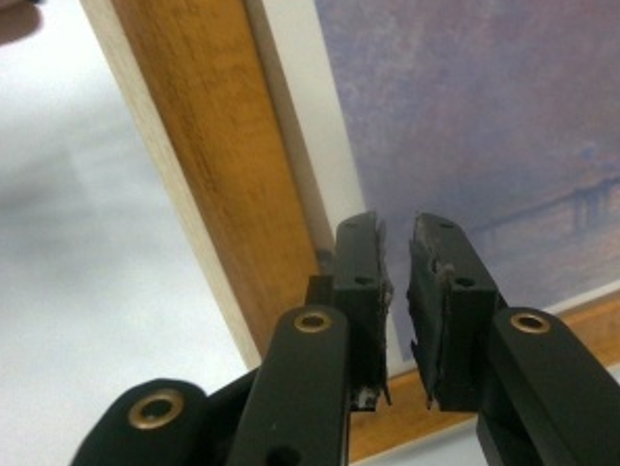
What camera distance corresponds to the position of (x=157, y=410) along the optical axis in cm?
5.8

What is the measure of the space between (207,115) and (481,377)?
0.066 meters

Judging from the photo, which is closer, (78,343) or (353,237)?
(353,237)

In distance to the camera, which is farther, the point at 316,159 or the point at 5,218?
the point at 5,218

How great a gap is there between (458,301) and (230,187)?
4.7 cm

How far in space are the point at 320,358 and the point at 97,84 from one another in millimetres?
334

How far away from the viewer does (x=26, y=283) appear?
24.1 centimetres

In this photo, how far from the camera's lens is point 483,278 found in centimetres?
7.6

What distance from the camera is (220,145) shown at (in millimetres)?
85

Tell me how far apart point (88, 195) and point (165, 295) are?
9.0cm

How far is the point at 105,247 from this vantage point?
0.809 ft

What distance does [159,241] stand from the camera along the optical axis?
0.244 metres

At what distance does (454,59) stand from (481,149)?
2.2 cm

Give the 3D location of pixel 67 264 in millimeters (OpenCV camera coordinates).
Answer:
(-124, 16, 244)

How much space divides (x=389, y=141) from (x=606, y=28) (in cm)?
5.3

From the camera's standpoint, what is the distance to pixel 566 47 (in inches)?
3.64

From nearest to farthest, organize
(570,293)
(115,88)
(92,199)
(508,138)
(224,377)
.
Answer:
1. (508,138)
2. (570,293)
3. (224,377)
4. (92,199)
5. (115,88)

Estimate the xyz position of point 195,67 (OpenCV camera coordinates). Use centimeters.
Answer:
(-1.9, -2.8, 7.9)

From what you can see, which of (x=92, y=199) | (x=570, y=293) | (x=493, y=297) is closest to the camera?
(x=493, y=297)

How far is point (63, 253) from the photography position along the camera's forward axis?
24.8 cm

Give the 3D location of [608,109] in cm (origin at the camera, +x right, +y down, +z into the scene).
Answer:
(7.4, -3.1, 10.5)

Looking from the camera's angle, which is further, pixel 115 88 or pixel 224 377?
pixel 115 88

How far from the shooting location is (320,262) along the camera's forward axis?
0.337 feet
